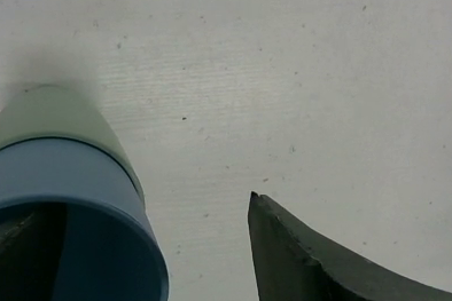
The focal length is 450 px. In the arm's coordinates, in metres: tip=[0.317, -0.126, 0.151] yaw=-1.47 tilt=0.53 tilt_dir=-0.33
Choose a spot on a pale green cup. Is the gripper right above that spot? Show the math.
Pale green cup: at (51, 118)
Where the gripper would land: (133, 176)
Gap right in the image: about -0.031 m
Gap up in the image: about 0.017 m
Image right, in the arm's axes = (cos(yaw), sin(yaw)) = (cos(-1.47), sin(-1.47)) = (0.101, -0.995)
Image up, in the arm's axes = (-sin(yaw), cos(yaw)) = (0.995, 0.101)
Move = gap right * image right + gap up * image up = -0.031 * (0.101, -0.995) + 0.017 * (0.995, 0.101) = (0.014, 0.033) m
Target = tip + move = (0.317, -0.126) + (0.014, 0.033) = (0.331, -0.093) m
Length of the move = sqrt(0.014^2 + 0.033^2) = 0.036 m
Lined up (within 0.02 m)? 0.036 >= 0.02, so no
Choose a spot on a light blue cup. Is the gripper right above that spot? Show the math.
Light blue cup: at (73, 252)
Where the gripper would land: (133, 176)
Gap right in the image: about -0.026 m
Gap up in the image: about -0.040 m
Image right, in the arm's axes = (cos(yaw), sin(yaw)) = (cos(-1.47), sin(-1.47)) = (0.101, -0.995)
Image up, in the arm's axes = (-sin(yaw), cos(yaw)) = (0.995, 0.101)
Move = gap right * image right + gap up * image up = -0.026 * (0.101, -0.995) + (-0.040) * (0.995, 0.101) = (-0.042, 0.022) m
Target = tip + move = (0.317, -0.126) + (-0.042, 0.022) = (0.275, -0.104) m
Length of the move = sqrt((-0.042)^2 + 0.022^2) = 0.047 m
Lined up (within 0.02 m)? 0.047 >= 0.02, so no
